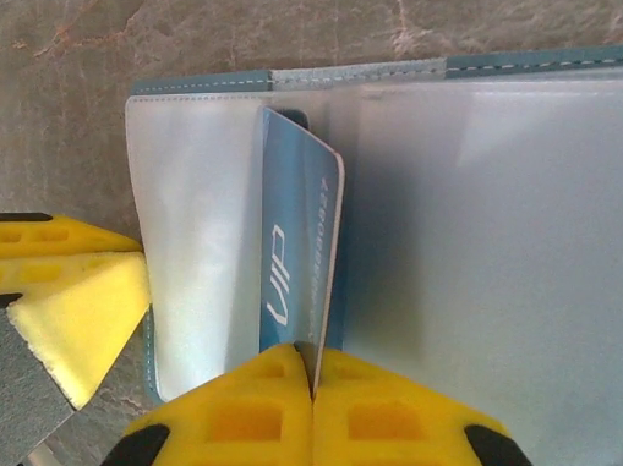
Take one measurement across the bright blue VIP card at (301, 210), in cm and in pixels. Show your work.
Real size ≈ 4.0 cm
Endpoints: (301, 340), (302, 128)
Size in the image = sqrt((302 - 301)^2 + (340 - 128)^2) = 212 px
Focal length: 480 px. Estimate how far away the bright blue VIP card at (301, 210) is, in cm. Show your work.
Distance = focal length * real size / size in the image = 480 * 4.0 / 212 = 9.1 cm
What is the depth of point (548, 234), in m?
0.081
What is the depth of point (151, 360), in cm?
16.1
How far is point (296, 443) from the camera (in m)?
0.060
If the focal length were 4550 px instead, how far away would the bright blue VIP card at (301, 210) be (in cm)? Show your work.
Distance = focal length * real size / size in the image = 4550 * 4.0 / 212 = 85.8 cm
